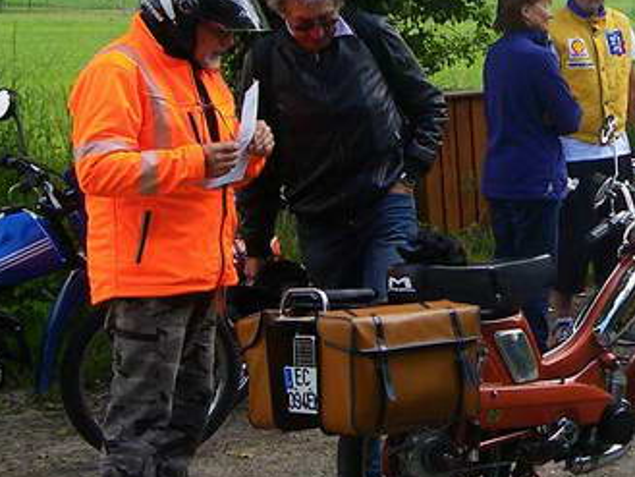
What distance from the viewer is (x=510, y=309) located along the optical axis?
16.2ft

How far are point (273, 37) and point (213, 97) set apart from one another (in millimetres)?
615

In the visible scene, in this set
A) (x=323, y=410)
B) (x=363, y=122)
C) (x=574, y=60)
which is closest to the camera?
(x=323, y=410)

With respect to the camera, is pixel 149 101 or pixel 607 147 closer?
pixel 149 101

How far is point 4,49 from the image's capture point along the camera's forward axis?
908 cm

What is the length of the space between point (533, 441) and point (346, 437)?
0.80 meters

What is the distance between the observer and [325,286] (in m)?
5.52

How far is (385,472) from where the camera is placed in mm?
4756

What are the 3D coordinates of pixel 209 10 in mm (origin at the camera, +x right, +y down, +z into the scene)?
(-351, -742, 4642)

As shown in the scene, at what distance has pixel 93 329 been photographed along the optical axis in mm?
6183

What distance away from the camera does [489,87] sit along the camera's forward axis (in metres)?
6.72

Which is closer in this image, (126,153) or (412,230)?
(126,153)

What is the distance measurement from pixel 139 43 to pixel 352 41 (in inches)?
38.3

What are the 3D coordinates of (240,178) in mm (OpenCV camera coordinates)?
(-249, -195, 4642)

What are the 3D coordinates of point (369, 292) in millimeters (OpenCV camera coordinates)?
(176, 181, 4793)

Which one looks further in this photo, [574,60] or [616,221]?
[574,60]

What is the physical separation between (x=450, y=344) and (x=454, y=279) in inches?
15.5

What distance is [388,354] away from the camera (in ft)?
14.2

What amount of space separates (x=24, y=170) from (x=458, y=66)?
16.4 feet

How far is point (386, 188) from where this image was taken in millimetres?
5402

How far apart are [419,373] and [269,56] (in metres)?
1.53

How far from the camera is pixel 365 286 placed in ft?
18.0

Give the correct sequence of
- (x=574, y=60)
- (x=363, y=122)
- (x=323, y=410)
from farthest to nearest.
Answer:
(x=574, y=60)
(x=363, y=122)
(x=323, y=410)
